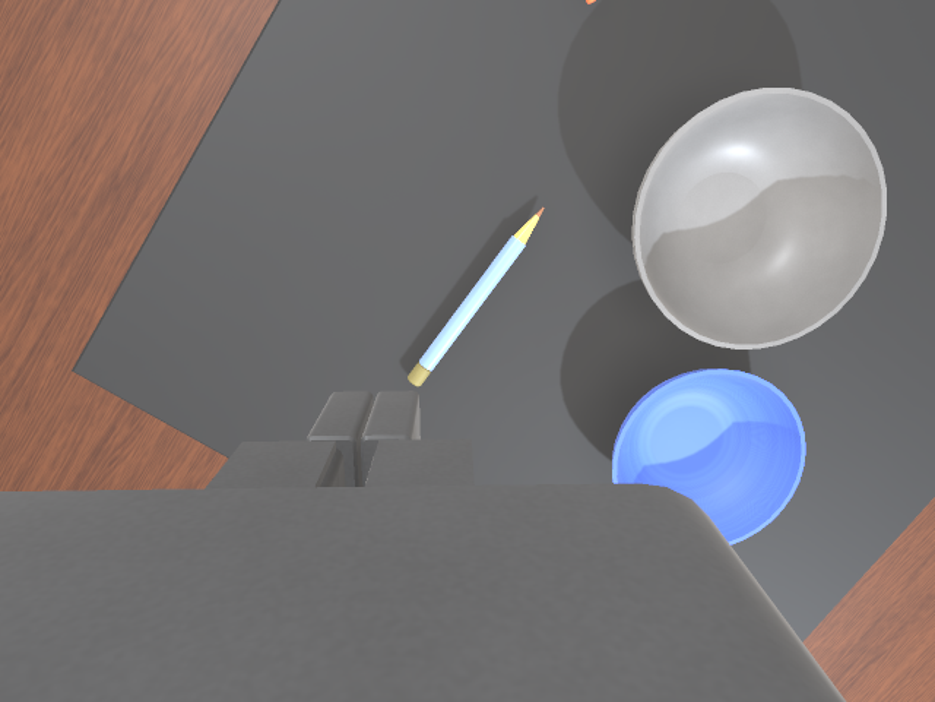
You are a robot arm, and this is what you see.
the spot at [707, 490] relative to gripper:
Right: 0.197 metres, down: 0.168 metres, forward: 0.311 metres.
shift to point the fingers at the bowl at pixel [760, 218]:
Right: 0.215 metres, up: 0.025 metres.
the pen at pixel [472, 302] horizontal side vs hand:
Right.
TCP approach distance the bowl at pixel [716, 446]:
0.316 metres.
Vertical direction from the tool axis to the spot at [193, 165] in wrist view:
Up.
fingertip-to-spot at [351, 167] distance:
0.318 metres.
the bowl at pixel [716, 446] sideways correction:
Right: 0.202 metres.
